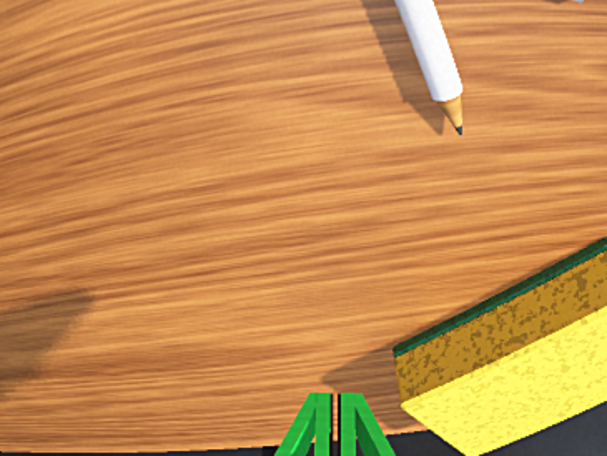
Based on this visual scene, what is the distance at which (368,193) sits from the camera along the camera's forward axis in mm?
182

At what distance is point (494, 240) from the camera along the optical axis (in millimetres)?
194

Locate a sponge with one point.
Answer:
[531,353]

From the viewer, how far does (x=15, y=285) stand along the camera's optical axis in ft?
0.691

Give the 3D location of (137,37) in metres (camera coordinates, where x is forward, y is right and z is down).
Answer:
(0.146, -0.050, -0.058)

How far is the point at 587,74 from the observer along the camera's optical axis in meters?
0.149

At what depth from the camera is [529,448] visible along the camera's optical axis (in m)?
1.619

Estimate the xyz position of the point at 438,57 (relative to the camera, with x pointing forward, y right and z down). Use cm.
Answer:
(14.0, 3.7, -4.9)

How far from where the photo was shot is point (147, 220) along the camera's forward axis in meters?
0.189

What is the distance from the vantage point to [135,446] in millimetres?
301

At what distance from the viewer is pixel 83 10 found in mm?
139
